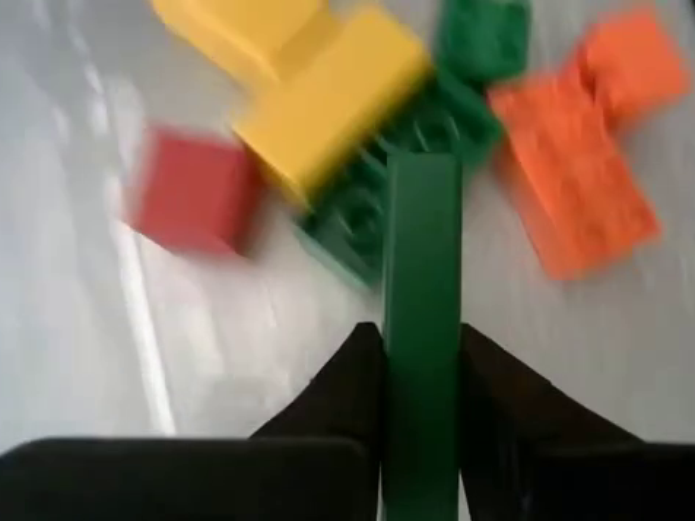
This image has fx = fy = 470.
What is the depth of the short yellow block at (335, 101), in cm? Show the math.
Real span ≈ 2.8 cm
Edges: (302, 70), (369, 133)
Span in the image = sqrt((369 - 302)^2 + (133 - 70)^2) = 92 px
Depth = focal length * real span / span in the image = 470 * 2.8 / 92 = 14.3 cm
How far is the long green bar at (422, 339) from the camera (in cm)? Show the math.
Real span ≈ 1.3 cm
Edges: (385, 339), (458, 340)
Span in the image = sqrt((458 - 385)^2 + (340 - 339)^2) = 73 px
Depth = focal length * real span / span in the image = 470 * 1.3 / 73 = 8.4 cm
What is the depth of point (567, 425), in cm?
6.2
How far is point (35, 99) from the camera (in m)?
0.172
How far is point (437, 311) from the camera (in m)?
0.086
